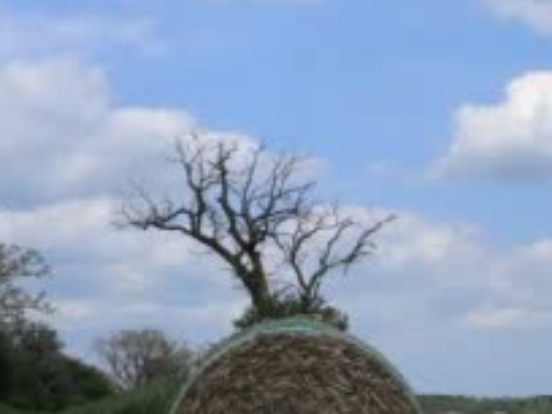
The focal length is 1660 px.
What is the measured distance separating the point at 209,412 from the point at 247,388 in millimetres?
307

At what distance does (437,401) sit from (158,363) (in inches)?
1700

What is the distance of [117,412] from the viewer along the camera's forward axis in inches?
846

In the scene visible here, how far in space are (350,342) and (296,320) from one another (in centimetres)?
70

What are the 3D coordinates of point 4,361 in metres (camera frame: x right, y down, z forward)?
(-10.65, 6.05, 66.36)

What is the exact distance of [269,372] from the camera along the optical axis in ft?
37.3

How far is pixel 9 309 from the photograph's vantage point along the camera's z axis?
73327mm

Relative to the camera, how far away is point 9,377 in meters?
66.6

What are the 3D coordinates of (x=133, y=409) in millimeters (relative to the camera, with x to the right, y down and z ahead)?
(-1792, 2570, 21322)

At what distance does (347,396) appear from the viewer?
36.9 feet

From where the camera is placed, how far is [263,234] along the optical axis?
118 ft

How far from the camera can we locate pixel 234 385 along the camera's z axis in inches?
447

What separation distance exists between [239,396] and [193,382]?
0.35 meters

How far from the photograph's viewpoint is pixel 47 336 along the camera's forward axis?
73316mm

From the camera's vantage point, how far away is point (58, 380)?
7181cm

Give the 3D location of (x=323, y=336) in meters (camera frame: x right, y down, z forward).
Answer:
(0.33, 0.89, 11.41)

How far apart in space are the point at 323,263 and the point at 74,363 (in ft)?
138
